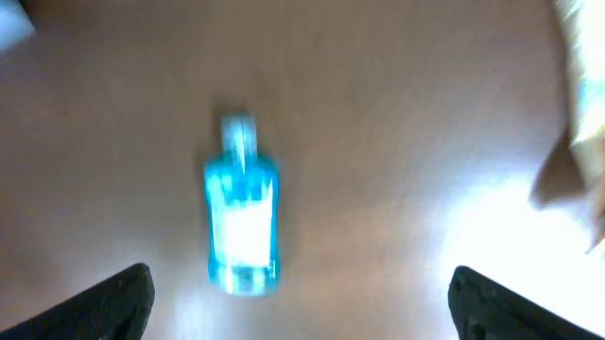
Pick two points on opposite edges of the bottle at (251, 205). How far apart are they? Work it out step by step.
Real size ~ 7.1 cm
Endpoints: (209, 205), (276, 205)
Size in pixels = 276 - 209 = 67 px
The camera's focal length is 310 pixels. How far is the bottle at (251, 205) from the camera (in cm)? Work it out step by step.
Distance from the camera = focal length * real size / size in pixels = 310 * 7.1 / 67 = 32.9 cm
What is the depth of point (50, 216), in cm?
38.2
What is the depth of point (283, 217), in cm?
33.2
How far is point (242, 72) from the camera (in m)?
0.30
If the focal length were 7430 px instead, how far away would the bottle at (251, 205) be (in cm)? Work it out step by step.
Distance from the camera = focal length * real size / size in pixels = 7430 * 7.1 / 67 = 787.4 cm
